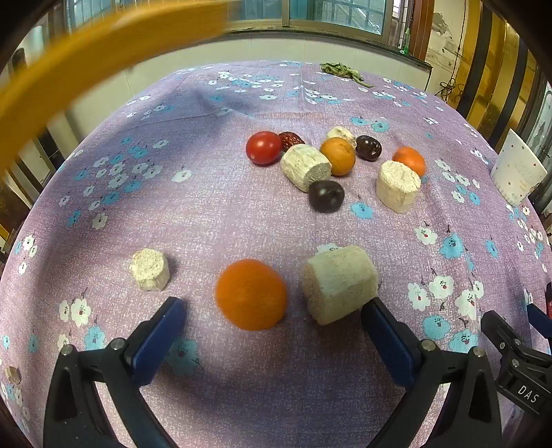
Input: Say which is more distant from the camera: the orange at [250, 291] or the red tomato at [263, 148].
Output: The red tomato
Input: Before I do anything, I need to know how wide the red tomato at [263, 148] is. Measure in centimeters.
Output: 3.0 centimeters
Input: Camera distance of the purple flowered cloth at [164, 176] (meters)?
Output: 0.173 meters
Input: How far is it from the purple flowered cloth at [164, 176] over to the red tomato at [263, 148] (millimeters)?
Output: 95 millimeters
